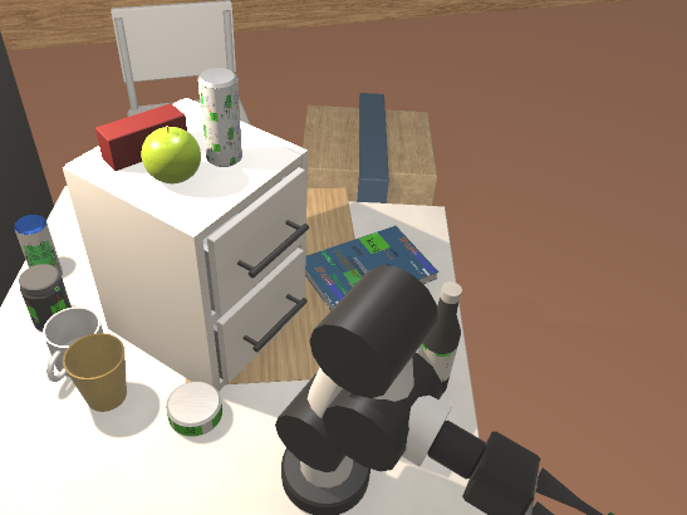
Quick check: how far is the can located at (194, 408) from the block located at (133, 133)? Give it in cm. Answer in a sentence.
Measured point to point, the can located at (194, 408) and the block located at (133, 133) are 42.5 cm apart.
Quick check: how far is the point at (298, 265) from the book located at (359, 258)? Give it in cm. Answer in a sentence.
Measured point to point, the point at (298, 265) and the book located at (359, 258) are 22.5 cm apart.
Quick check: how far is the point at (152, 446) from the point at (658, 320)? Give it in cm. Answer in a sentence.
Measured point to point, the point at (152, 446) and the point at (658, 320) are 214.8 cm apart.
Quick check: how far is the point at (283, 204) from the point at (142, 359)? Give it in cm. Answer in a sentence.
Measured point to point, the point at (283, 204) and the point at (142, 359) are 38.7 cm apart.
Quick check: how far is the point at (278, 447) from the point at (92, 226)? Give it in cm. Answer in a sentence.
Measured point to point, the point at (278, 447) and the point at (92, 226) are 43.9 cm apart.
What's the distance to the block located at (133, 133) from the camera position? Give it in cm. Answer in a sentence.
The camera sees the block located at (133, 133) at a depth of 94.0 cm.
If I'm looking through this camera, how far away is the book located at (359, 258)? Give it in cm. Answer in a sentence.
In camera coordinates, the book located at (359, 258) has a depth of 133.3 cm.
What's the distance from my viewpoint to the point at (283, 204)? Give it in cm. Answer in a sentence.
The range from the camera to the point at (283, 204) is 100.3 cm.
